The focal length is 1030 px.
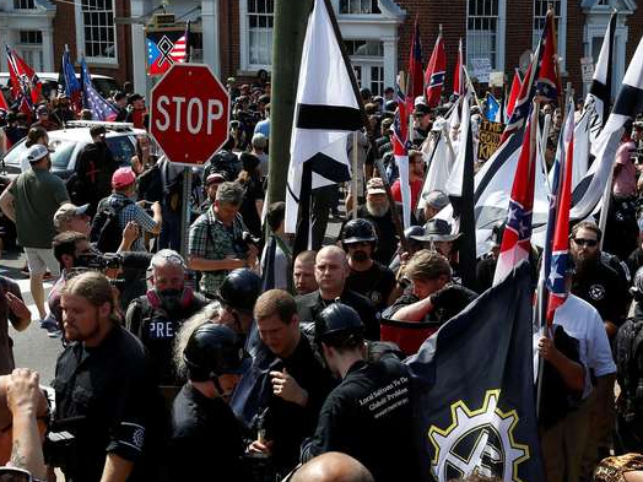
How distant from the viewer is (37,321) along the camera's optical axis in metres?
11.2

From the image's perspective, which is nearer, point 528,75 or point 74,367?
point 74,367

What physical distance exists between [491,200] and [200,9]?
24.8m

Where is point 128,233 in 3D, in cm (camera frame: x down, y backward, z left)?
(-6, -883, 166)

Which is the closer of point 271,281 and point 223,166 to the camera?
point 271,281

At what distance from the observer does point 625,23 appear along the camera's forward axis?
110 ft

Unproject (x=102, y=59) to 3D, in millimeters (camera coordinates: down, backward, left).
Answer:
(-5960, -33780, 7184)

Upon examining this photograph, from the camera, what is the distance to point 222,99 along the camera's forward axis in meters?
7.18

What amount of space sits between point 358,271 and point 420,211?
2388 millimetres

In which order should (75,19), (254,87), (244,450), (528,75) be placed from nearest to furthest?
(244,450)
(528,75)
(254,87)
(75,19)

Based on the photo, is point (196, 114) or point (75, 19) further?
point (75, 19)

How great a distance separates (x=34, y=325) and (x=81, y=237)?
426 centimetres

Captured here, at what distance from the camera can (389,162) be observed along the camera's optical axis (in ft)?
45.7

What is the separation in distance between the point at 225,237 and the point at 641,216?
18.4ft

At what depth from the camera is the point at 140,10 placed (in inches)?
1269

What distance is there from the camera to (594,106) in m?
9.59

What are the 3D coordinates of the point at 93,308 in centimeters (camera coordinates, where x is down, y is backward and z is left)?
(30, -453, 100)

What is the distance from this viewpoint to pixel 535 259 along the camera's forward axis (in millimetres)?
7110

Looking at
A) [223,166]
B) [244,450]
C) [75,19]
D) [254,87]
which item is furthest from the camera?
[75,19]

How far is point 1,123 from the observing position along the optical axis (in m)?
21.2

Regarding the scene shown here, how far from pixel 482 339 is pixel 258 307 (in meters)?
1.04

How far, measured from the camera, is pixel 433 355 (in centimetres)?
466

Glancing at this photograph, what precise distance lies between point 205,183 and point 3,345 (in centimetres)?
493
